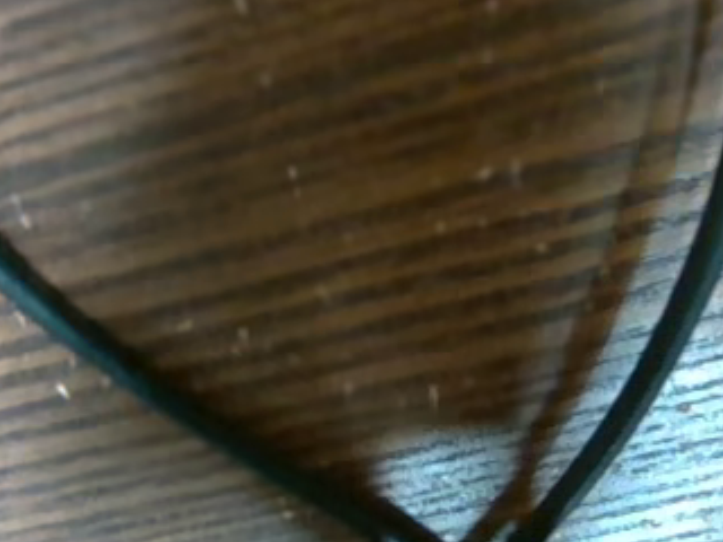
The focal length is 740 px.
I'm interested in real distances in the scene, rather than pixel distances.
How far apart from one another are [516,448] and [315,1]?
52 millimetres

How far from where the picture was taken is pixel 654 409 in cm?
8.0

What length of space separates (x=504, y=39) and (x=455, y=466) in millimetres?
48

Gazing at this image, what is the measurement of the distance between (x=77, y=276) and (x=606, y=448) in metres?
0.060

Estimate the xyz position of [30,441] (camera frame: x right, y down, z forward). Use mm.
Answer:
(-38, 20, 90)

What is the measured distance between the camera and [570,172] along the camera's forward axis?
70 millimetres

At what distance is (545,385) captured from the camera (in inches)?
3.14

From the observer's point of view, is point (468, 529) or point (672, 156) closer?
point (672, 156)

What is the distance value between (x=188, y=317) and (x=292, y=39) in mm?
31

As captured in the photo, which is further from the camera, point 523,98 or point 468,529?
point 468,529

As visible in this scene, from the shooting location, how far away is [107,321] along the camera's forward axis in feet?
0.270

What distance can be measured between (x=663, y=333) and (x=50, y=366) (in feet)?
0.220

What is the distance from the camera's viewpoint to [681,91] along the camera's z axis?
6.6 cm

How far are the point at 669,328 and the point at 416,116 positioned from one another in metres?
0.034

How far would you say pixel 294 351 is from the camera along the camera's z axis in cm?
8.2

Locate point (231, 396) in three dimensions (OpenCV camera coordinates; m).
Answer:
(-0.014, 0.014, 0.085)

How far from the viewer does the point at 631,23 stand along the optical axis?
0.212 ft

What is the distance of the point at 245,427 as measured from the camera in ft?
0.283

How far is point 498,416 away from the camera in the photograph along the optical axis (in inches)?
3.23

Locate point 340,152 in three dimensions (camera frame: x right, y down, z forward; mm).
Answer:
(-2, -11, 73)
